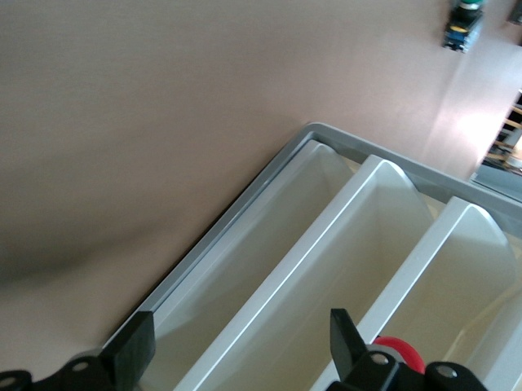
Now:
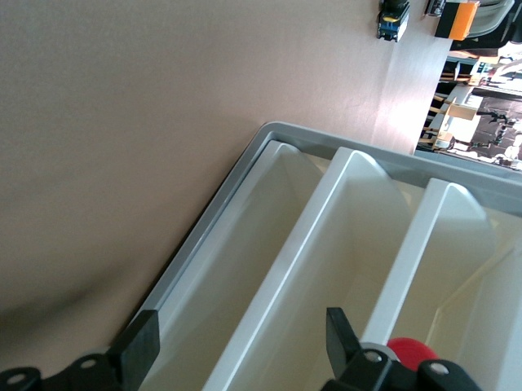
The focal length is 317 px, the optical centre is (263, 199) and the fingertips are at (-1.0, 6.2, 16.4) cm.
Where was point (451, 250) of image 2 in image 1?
[471, 271]
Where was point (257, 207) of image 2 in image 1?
[288, 198]
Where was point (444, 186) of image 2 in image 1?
[463, 206]
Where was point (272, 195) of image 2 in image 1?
[304, 189]
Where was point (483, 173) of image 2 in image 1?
[510, 199]
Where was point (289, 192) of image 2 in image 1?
[322, 189]
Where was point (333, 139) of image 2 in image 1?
[367, 146]
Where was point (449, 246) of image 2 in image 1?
[471, 267]
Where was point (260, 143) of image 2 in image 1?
[300, 141]
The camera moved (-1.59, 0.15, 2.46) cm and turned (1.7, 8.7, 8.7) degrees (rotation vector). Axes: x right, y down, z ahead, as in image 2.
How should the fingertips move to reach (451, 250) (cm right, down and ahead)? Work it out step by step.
In image 1: (471, 271)
Lens distortion: small
Without the rotation = (471, 271) rotated by (-1.7, -8.7, -8.7) degrees = (417, 248)
Parallax in x = 417 - 451 = -34 px
Pixels from centre = 417 - 263 = 154 px
Depth = (focal length × move right - pixels from centre × move ahead) / parallax = (317 × (-1.59) - 154 × 2.46) / (-34) = (-504.03 - 378.84) / (-34) = -882.87 / (-34) = 26.0 cm
Right of the camera ≈ 15.6 cm
Down from the camera ≈ 4.3 cm
From the fingertips = (right, down, depth) - fingertips = (15.6, 4.3, 26.0) - (-1.0, 6.2, 16.4) = (16.6, -1.9, 9.6) cm
Between the fingers? no
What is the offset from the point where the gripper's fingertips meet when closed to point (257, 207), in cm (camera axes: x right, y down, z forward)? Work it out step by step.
In image 1: (288, 198)
Lens distortion: small
Without the rotation = (288, 198) rotated by (-1.7, -8.7, -8.7) degrees = (240, 207)
Parallax in x = 240 - 257 = -17 px
Pixels from centre = 240 - 263 = -23 px
Depth = (focal length × move right - pixels from centre × move ahead) / parallax = (317 × (-1.59) - (-23) × 2.46) / (-17) = (-504.03 - (-56.58)) / (-17) = -447.45 / (-17) = 26.3 cm
Right of the camera = (x - centre x) × depth / focal length = (257 - 263) × 26.3 / 317 = -0.5 cm
Down from the camera = (y - centre y) × depth / focal length = (207 - 199) × 26.3 / 317 = 0.7 cm
From the fingertips = (right, down, depth) - fingertips = (-0.5, 0.7, 26.3) - (-1.0, 6.2, 16.4) = (0.5, -5.5, 9.9) cm
Between the fingers? no
